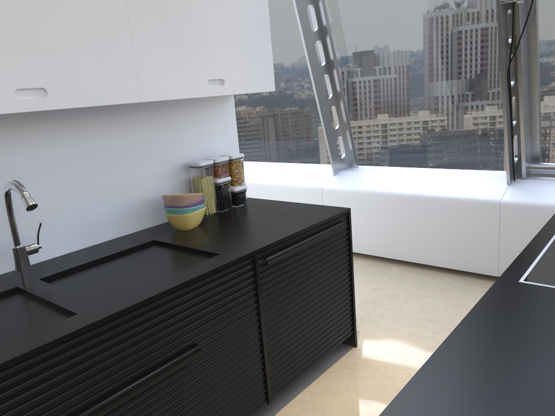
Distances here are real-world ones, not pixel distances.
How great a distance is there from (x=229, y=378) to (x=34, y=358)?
2.85ft

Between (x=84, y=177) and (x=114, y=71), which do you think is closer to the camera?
(x=114, y=71)

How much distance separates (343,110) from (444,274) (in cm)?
172

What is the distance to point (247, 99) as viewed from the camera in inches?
202

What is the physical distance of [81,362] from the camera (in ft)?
4.97

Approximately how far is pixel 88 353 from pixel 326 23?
344 cm

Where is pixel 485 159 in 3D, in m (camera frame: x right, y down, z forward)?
(1.69, -0.39, 3.89)

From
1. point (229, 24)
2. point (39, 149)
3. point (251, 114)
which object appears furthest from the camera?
point (251, 114)

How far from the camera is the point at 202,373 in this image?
1.92 m

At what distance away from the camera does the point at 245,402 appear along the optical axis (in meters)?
2.15

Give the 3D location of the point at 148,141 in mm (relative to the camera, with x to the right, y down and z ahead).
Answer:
(-693, -359, 2575)

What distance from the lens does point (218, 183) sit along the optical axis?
2.77 m

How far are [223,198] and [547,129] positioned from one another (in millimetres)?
2430

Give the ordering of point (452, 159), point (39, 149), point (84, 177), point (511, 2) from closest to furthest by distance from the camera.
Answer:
point (39, 149) < point (84, 177) < point (511, 2) < point (452, 159)

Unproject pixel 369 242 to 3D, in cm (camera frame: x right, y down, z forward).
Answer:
(80, 30, 420)

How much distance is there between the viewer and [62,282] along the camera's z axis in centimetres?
195

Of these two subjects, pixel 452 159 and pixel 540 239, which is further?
pixel 452 159

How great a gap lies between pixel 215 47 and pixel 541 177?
261cm

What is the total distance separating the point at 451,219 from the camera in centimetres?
368

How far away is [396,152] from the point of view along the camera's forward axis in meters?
4.36

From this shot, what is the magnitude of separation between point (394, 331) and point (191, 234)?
1.46 m

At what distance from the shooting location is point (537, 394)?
101cm

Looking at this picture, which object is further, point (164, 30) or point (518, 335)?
point (164, 30)
